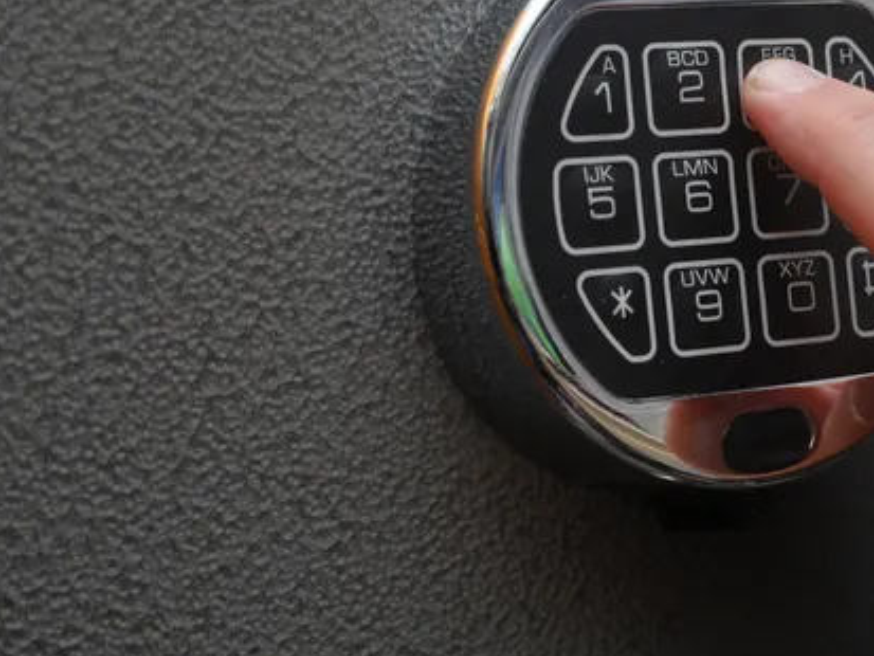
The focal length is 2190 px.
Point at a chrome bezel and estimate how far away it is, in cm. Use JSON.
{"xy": [500, 136], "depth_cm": 33.4}
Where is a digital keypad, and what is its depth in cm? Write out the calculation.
Location: (703, 206)
Opposite edges: (640, 11), (758, 384)
Apparent size = sqrt((758 - 640)^2 + (384 - 11)^2) = 391 px
True size: about 6.1 cm
Depth = focal length * true size / apparent size = 2190 * 6.1 / 391 = 34.2 cm
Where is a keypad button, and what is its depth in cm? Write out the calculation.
Location: (597, 204)
Opposite edges: (591, 157), (606, 250)
Apparent size = sqrt((606 - 591)^2 + (250 - 157)^2) = 94 px
True size: about 1.5 cm
Depth = focal length * true size / apparent size = 2190 * 1.5 / 94 = 34.9 cm
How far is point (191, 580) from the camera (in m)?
0.335
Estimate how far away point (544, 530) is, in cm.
35.9
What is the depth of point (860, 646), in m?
0.379
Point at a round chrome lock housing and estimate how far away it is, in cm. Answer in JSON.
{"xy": [693, 199], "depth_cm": 34.3}
